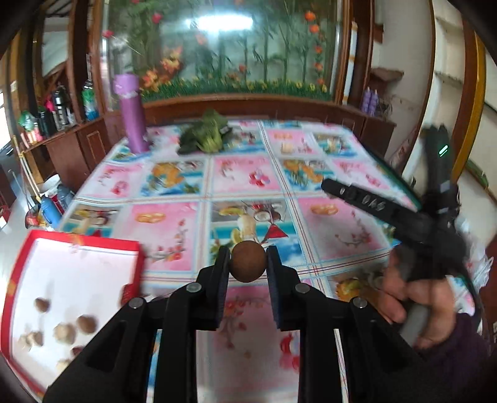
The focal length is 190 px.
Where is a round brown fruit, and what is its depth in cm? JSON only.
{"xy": [247, 265], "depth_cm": 10.7}
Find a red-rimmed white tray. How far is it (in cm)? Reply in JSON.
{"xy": [99, 284], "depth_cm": 17.6}
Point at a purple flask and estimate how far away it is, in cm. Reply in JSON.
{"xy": [126, 86], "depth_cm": 32.4}
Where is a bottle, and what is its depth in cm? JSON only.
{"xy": [366, 97], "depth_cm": 111.2}
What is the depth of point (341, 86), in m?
1.134
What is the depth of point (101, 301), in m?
0.161
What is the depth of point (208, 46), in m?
0.921
